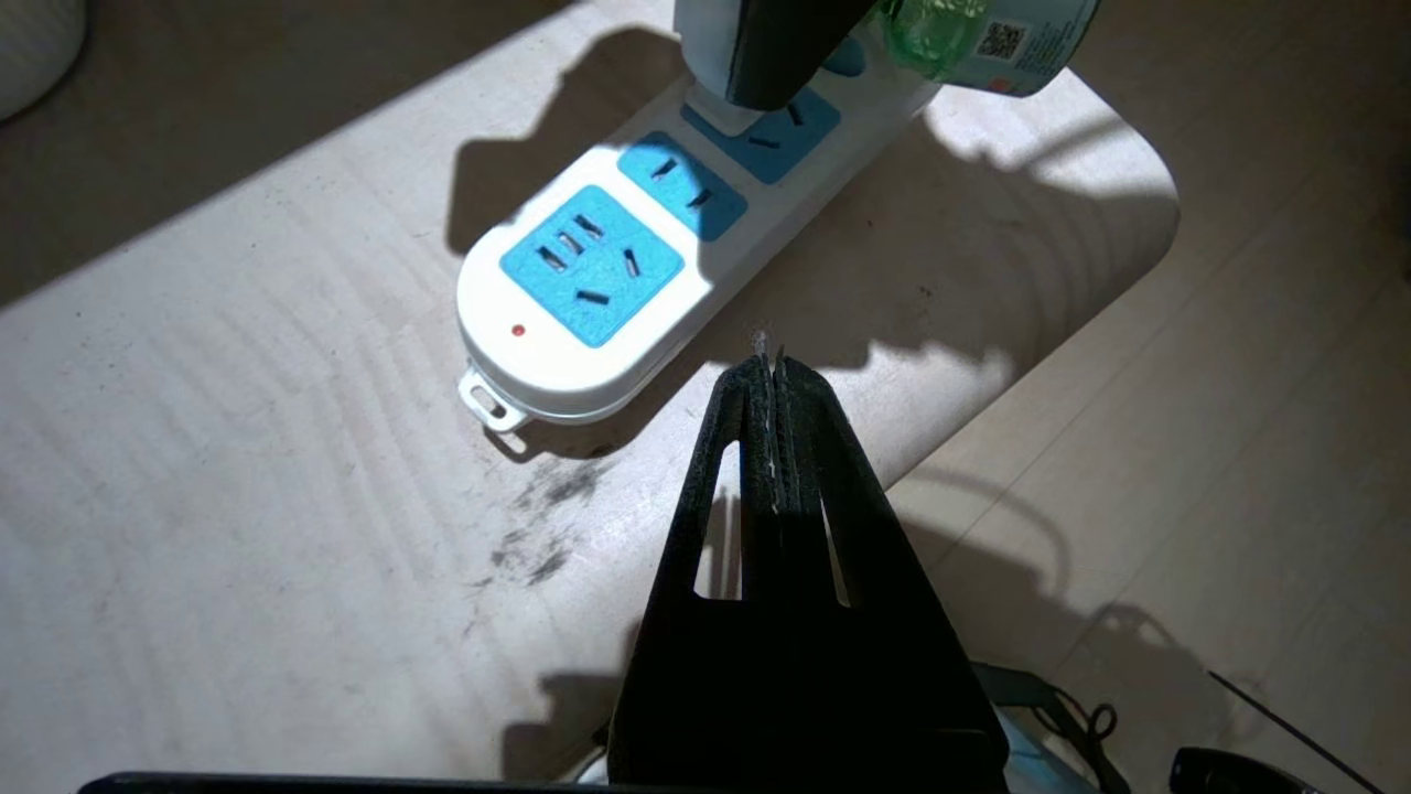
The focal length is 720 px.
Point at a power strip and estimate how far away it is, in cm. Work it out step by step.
Pixel: (595, 282)
Opposite edges: (600, 143), (741, 285)
Apparent size = √((741 - 600)² + (285 - 143)²) = 200 px
True size ≈ 5.1 cm
Depth = focal length × true size / apparent size = 720 × 5.1 / 200 = 18.4 cm
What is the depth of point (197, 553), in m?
0.217
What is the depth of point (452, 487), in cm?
22.8
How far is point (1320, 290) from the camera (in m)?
1.200
